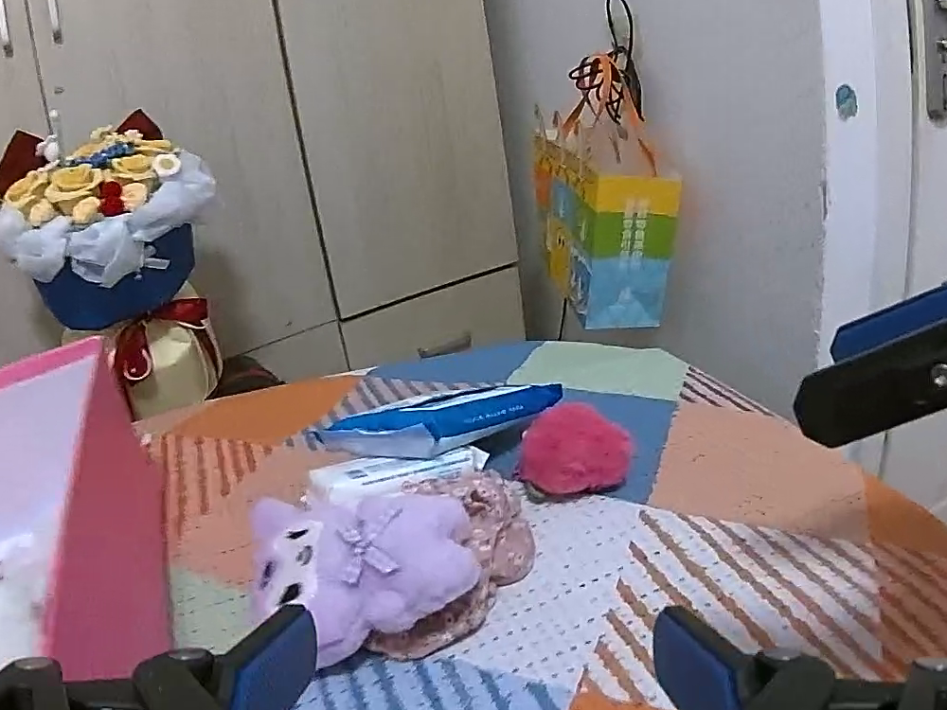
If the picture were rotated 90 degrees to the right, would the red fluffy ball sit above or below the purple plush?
Below
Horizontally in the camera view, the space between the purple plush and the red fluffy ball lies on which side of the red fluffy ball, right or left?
Left
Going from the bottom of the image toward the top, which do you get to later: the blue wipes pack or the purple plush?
The blue wipes pack
